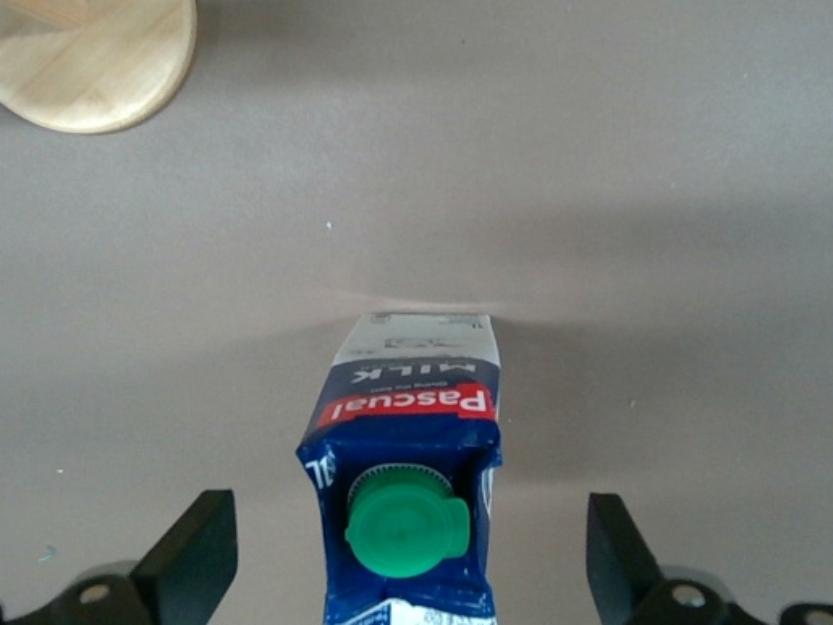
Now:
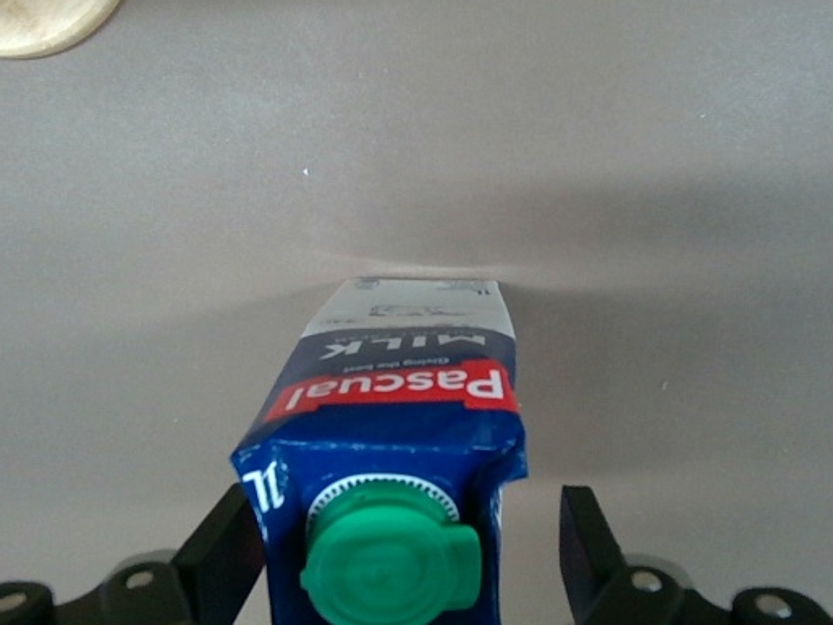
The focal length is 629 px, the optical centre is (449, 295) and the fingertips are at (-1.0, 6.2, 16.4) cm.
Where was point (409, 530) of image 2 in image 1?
[420, 501]
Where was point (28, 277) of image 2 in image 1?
[95, 312]
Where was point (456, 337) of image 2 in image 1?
[453, 365]
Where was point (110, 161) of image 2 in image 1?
[166, 216]
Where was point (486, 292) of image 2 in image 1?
[479, 326]
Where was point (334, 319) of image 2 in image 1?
[357, 350]
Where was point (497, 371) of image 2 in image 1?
[482, 391]
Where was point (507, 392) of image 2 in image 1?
[488, 406]
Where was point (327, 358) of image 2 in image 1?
[357, 382]
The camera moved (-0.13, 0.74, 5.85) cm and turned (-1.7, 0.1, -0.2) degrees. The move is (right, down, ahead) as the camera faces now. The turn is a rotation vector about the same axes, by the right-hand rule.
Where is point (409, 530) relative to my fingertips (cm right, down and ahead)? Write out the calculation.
Same point in image 1: (420, 501)
Lens distortion: small
With the camera's turn undone = (420, 501) rotated by (1.7, -0.1, 0.2) degrees = (418, 480)
Shift in y = 480 - 530 = -50 px
Pixels from centre = 480 - 295 = 185 px
Depth = (focal length * move down - pixels from centre * move ahead) / shift = (629 * 0.74 - 185 * 5.85) / (-50) = (465.46 - 1082.25) / (-50) = -616.79 / (-50) = 12.3 cm
Right of the camera = (x - centre x) * depth / focal length = (409 - 449) * 12.3 / 629 = -0.8 cm
Down from the camera = (y - centre y) * depth / focal length = (530 - 295) * 12.3 / 629 = 4.6 cm
Offset = (right, down, depth) - fingertips = (-0.8, 4.6, 12.3) - (-1.0, 6.2, 16.4) = (0.2, -1.6, -4.1) cm
Between the fingers? no
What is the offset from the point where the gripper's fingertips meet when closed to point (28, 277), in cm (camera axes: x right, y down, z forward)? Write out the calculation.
Same point in image 1: (95, 312)
Lens distortion: small
With the camera's turn undone = (95, 312) rotated by (1.7, -0.1, 0.2) degrees = (94, 292)
Shift in x = 94 - 28 = 66 px
Pixels from centre = 94 - 449 = -355 px
Depth = (focal length * move right - pixels from centre * move ahead) / shift = (629 * (-0.13) - (-355) * 5.85) / 66 = (-81.77 - (-2076.75)) / 66 = 1994.98 / 66 = 30.2 cm
Right of the camera ~ -20.5 cm
Down from the camera ~ -0.9 cm
Offset = (right, down, depth) - fingertips = (-20.5, -0.9, 30.2) - (-1.0, 6.2, 16.4) = (-19.5, -7.1, 13.8) cm
Between the fingers? no
